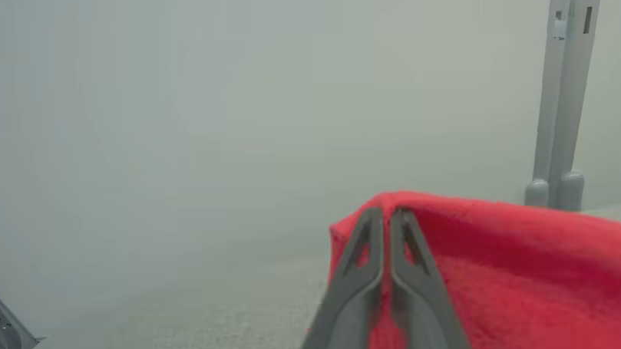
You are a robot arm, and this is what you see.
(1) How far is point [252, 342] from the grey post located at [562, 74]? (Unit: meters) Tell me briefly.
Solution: Best guess: 0.547 m.
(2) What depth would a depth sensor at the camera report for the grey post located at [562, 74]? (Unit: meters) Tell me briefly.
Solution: 0.507 m.
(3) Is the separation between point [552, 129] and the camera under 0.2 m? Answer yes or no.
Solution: No
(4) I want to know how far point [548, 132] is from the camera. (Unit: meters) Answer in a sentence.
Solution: The camera is 0.545 m from point [548, 132].
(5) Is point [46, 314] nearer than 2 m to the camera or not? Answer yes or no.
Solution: Yes
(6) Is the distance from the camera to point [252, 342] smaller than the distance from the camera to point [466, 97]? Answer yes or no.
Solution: Yes
